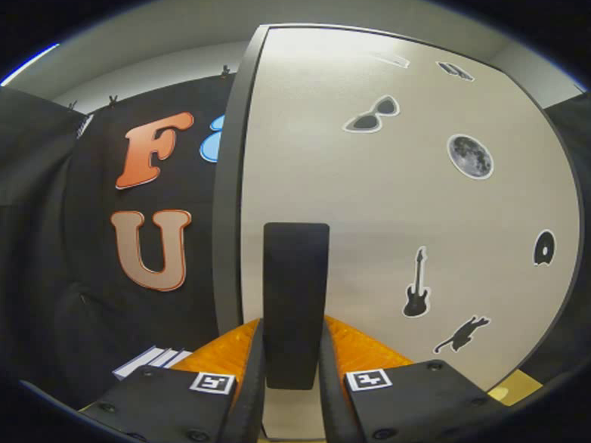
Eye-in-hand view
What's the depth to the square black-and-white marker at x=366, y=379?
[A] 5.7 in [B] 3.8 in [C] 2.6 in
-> C
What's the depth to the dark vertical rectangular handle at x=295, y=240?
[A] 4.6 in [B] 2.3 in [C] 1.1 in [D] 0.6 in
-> A
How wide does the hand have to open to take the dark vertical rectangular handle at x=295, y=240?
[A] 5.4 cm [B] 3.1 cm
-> B
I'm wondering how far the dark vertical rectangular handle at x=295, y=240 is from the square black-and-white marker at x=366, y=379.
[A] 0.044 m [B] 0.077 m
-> B
